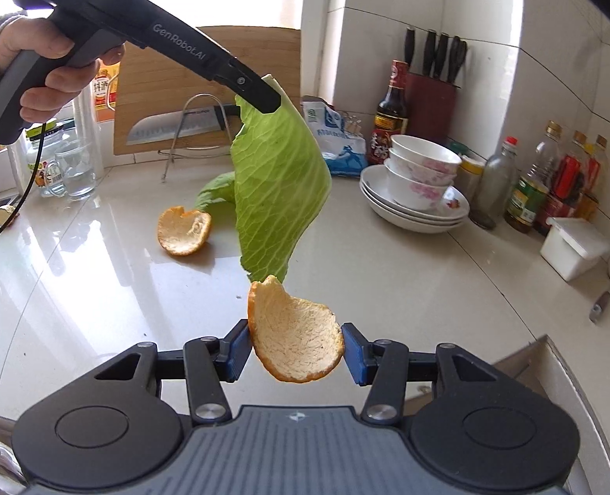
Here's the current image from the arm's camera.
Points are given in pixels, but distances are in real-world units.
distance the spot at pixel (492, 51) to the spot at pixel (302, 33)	0.425 m
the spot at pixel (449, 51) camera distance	0.445 m
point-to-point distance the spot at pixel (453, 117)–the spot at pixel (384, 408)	0.667 m
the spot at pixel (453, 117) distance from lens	0.544 m
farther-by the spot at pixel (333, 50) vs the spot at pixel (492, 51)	0.156 m
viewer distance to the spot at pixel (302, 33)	0.551 m
